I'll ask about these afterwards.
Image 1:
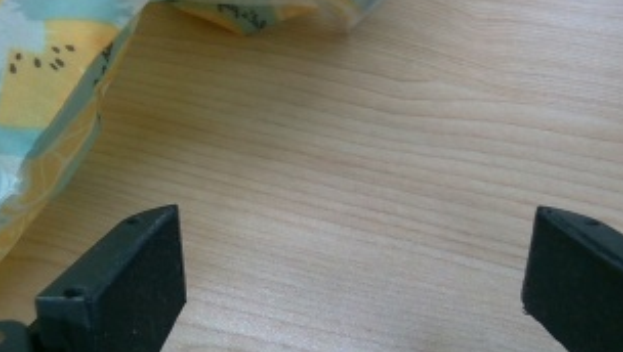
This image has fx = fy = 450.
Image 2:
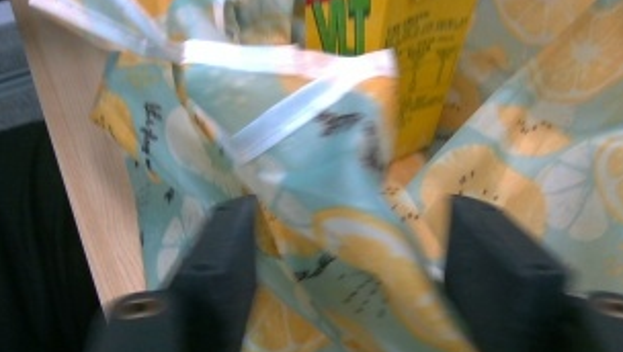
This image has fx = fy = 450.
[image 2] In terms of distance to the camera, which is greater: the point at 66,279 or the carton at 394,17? Between the carton at 394,17 and the point at 66,279, the one that lies farther from the camera is the point at 66,279.
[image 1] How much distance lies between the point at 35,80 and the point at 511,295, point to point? The actual distance between the point at 35,80 and the point at 511,295 is close to 0.153 meters.
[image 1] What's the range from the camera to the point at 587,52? The camera sees the point at 587,52 at a depth of 0.198 meters.
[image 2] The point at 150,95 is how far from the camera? The z-distance from the camera to the point at 150,95 is 0.171 meters.
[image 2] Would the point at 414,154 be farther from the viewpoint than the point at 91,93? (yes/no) no
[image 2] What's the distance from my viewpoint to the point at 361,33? From where the picture was taken, the point at 361,33 is about 0.160 meters away.
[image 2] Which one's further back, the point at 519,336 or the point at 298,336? For the point at 519,336 versus the point at 298,336, the deeper object is the point at 298,336.
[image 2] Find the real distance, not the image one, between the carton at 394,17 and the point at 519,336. The direct distance between the carton at 394,17 and the point at 519,336 works out to 0.117 meters.
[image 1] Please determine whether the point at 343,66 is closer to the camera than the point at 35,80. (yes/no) no
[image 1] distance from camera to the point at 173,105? The camera is separated from the point at 173,105 by 0.182 meters.
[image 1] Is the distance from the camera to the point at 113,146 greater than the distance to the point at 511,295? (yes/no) yes
